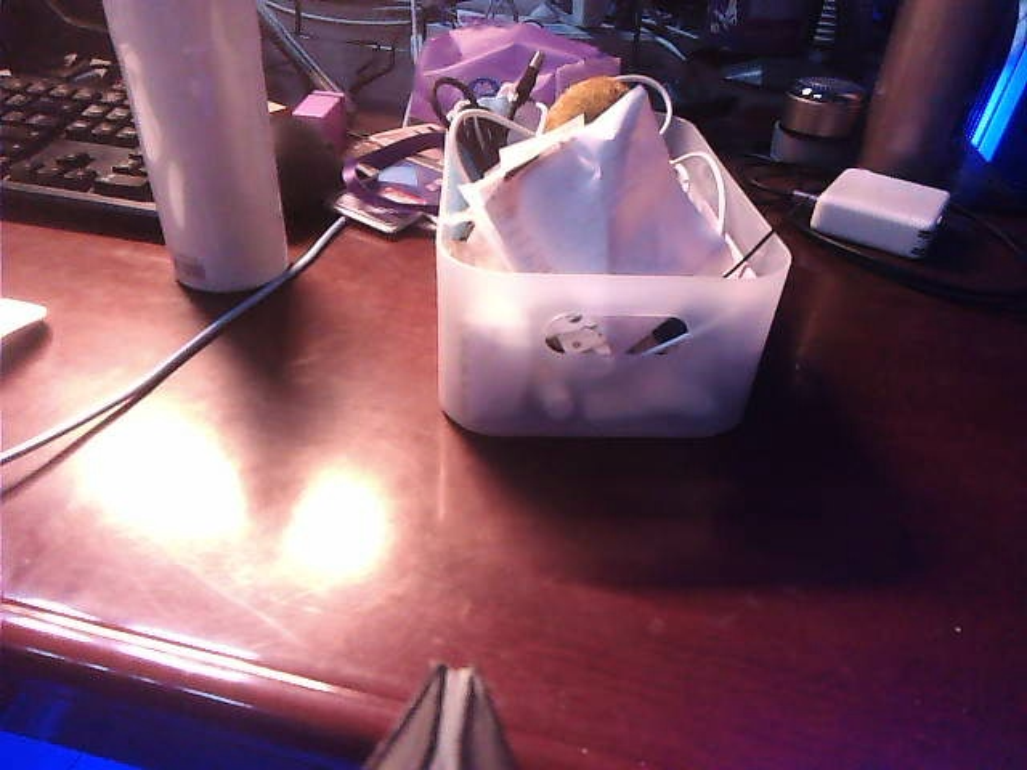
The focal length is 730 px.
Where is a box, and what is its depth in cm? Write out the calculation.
Position in the image: (507, 384)
Edges: (438, 291), (757, 363)
Span in pixels = sqrt((757 - 438)**2 + (363 - 291)**2) = 327 px
True span ~ 14.3 cm
Distance from the camera = focal length * true span / span in pixels = 730 * 14.3 / 327 = 31.9 cm
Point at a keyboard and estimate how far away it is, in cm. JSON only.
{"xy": [69, 140], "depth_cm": 51.7}
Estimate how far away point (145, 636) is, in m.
0.243
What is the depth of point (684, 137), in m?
0.452
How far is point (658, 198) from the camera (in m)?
0.317
